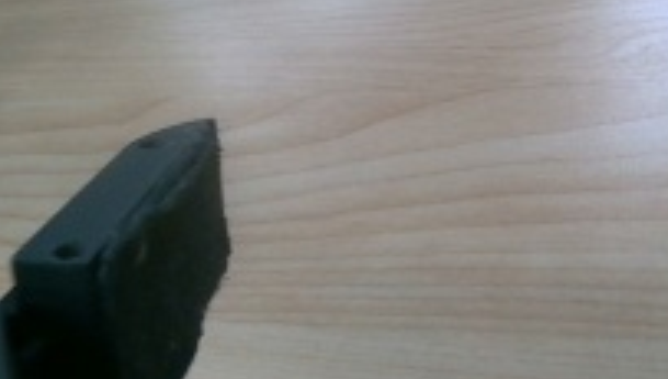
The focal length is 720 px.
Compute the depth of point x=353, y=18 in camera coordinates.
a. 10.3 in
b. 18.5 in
a
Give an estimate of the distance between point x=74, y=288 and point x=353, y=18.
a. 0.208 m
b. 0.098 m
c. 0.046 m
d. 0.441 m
a
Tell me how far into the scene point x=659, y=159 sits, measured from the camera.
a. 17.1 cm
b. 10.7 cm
a
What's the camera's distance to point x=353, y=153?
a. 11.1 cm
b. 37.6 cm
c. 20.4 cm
c
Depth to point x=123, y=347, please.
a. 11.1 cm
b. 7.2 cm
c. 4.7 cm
b
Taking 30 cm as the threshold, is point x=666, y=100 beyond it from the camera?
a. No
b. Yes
a
